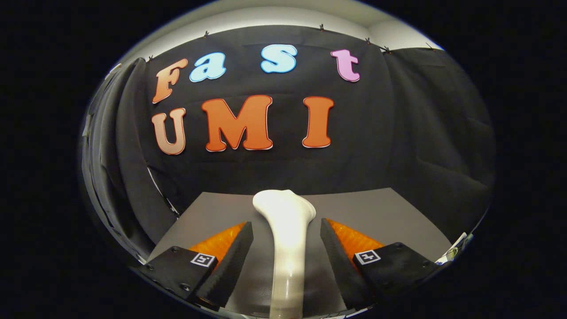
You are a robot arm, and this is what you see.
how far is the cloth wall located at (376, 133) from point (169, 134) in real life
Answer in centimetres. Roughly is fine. 135 centimetres
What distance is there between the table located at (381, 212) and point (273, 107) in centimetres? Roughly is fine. 70 centimetres
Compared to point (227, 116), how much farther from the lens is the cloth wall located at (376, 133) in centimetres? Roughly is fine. 19 centimetres
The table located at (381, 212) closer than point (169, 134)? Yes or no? yes
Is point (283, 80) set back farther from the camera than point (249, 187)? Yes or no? no
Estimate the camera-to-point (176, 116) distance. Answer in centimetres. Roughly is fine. 58 centimetres
